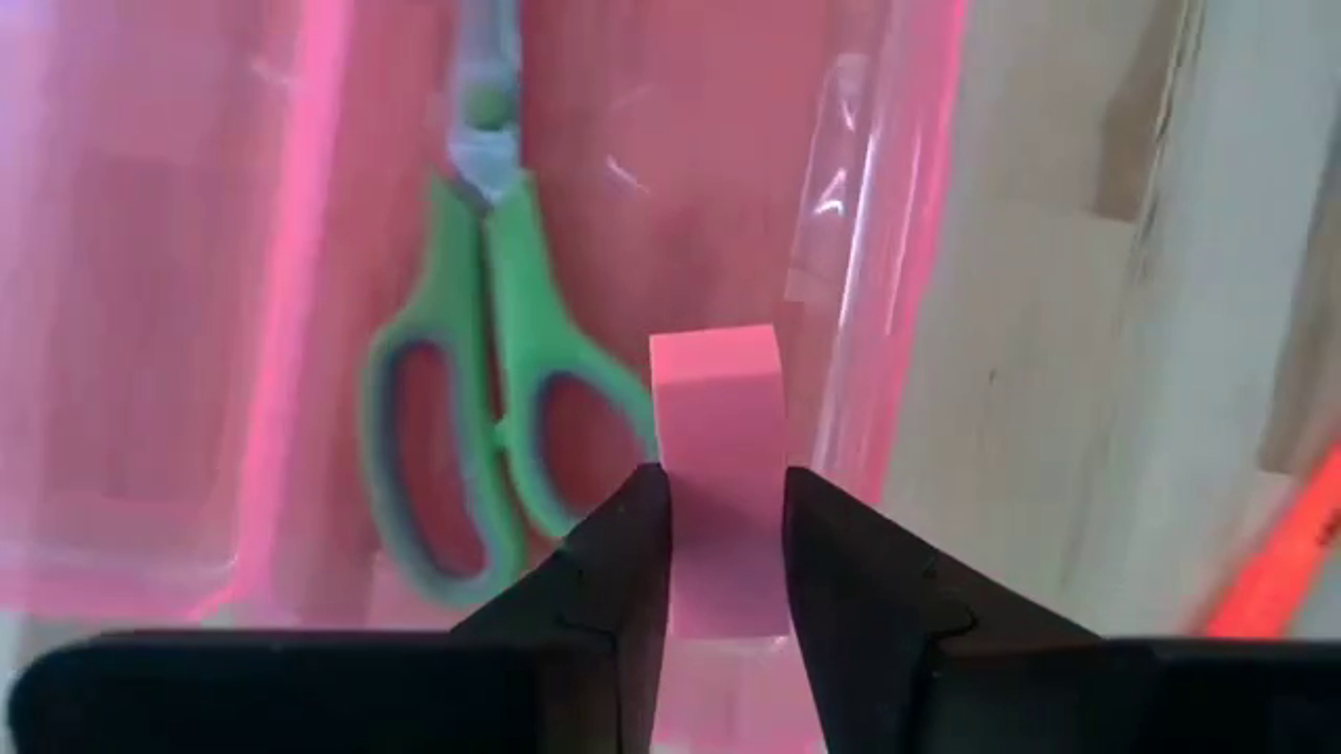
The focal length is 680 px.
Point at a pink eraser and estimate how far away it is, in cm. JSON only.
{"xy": [715, 365], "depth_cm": 9.6}
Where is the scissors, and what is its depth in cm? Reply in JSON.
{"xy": [487, 254], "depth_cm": 15.8}
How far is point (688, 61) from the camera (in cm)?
15.7
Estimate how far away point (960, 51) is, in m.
0.157
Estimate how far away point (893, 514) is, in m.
0.165
